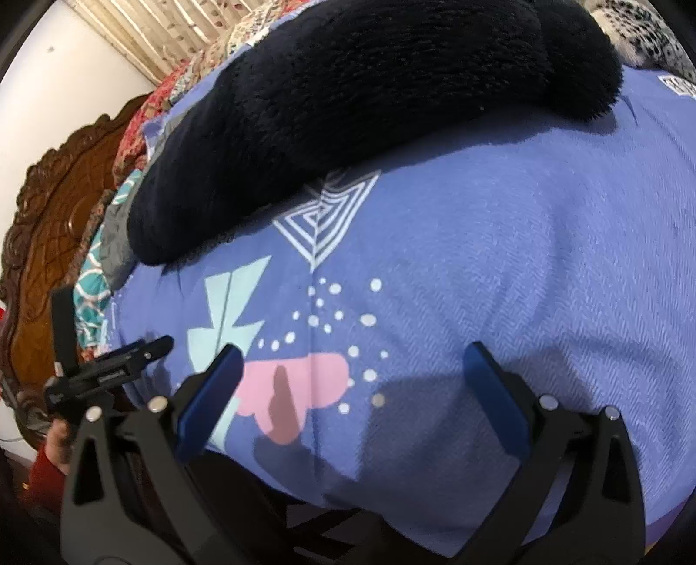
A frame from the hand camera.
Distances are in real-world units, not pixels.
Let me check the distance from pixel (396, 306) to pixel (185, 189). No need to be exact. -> My estimate is 0.21 m.
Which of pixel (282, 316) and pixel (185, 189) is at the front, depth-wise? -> Pixel (282, 316) is closer to the camera.
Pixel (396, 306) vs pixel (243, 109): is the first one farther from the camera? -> no
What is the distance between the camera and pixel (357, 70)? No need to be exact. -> Estimated at 0.12 m.
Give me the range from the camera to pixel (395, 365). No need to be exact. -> 0.11 m from the camera.
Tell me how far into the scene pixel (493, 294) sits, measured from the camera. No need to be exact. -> It's 0.10 m away.
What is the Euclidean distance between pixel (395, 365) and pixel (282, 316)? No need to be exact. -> Roughly 0.08 m.
